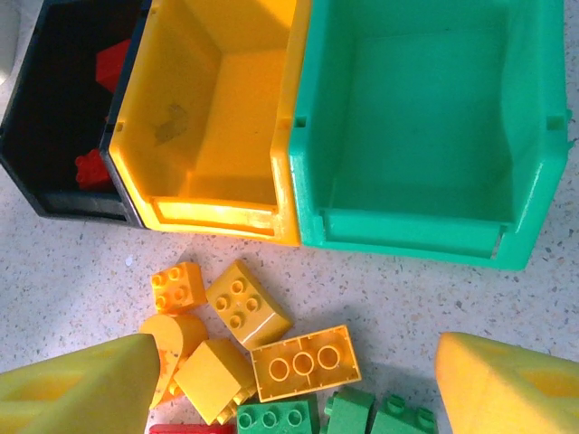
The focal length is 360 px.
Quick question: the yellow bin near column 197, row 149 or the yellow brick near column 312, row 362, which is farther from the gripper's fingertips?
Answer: The yellow bin
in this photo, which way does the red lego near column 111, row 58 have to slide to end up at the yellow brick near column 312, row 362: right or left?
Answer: Right
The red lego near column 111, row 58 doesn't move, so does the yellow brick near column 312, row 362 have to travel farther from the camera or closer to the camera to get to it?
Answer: Farther
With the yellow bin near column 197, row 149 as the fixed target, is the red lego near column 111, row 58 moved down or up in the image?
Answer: Down
